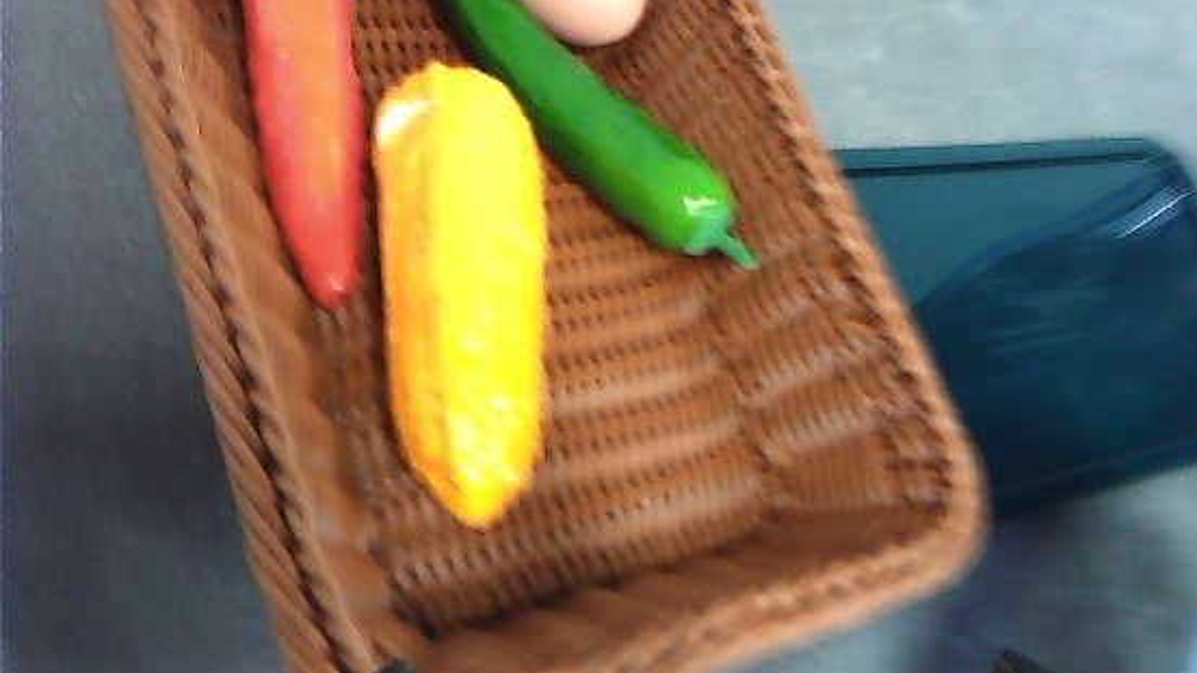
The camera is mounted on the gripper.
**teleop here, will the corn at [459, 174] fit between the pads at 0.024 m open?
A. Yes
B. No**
B. No

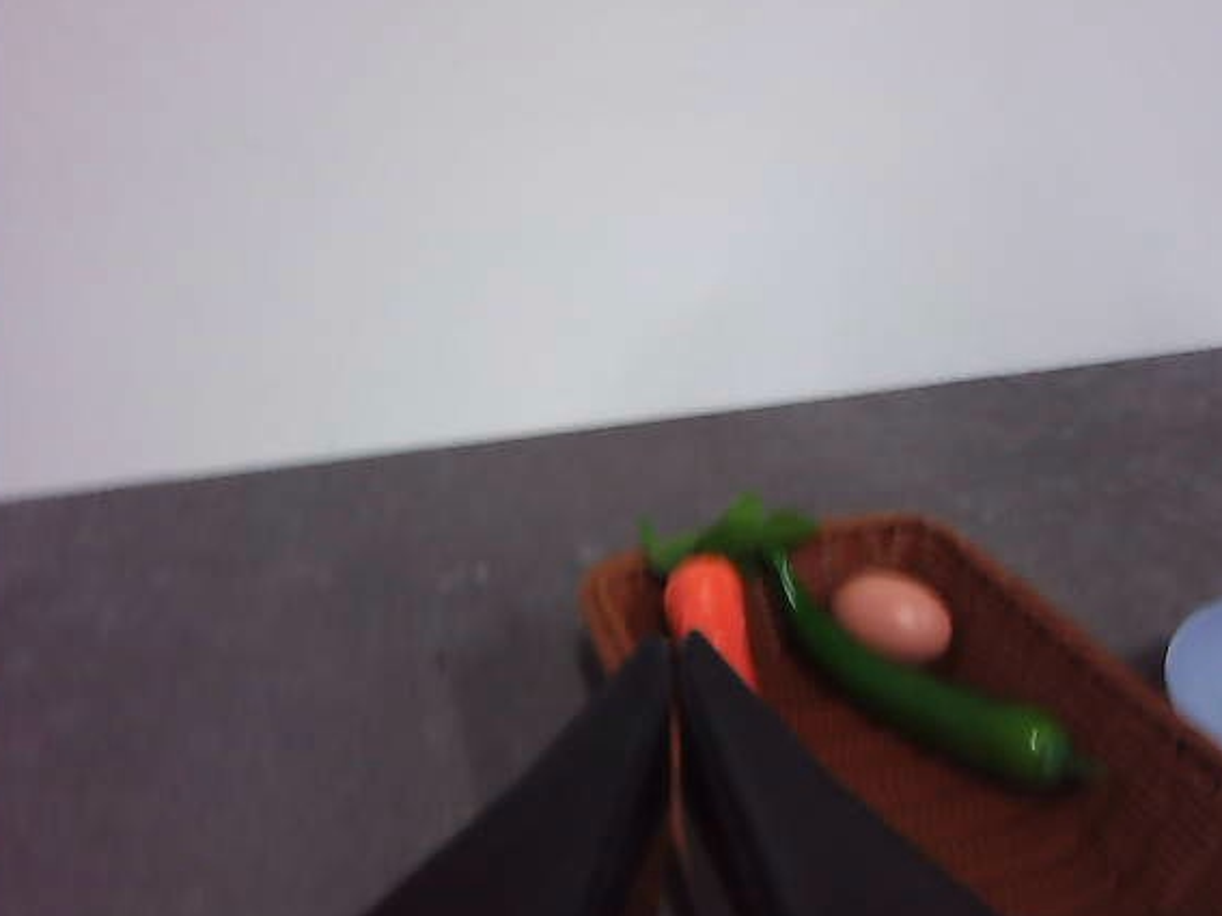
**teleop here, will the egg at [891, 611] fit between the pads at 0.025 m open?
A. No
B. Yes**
A. No

